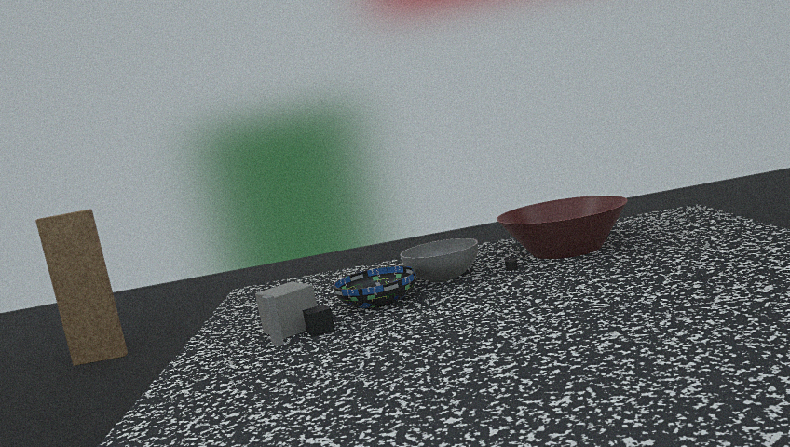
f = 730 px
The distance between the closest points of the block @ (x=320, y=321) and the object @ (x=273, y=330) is 4 centimeters.
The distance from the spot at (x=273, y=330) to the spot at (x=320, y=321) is 6 centimeters.
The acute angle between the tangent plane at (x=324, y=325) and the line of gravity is 0°.
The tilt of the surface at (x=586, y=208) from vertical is 35°.
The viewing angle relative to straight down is 82°.
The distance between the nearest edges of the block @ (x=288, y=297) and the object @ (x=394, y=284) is 4 centimeters.
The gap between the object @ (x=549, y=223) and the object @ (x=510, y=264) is 4 centimeters.
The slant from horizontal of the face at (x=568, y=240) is 54°.
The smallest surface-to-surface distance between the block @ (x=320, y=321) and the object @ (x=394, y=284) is 4 centimeters.
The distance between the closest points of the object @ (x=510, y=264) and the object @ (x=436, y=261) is 4 centimeters.
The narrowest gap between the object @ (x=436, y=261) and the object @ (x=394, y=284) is 1 centimeter.
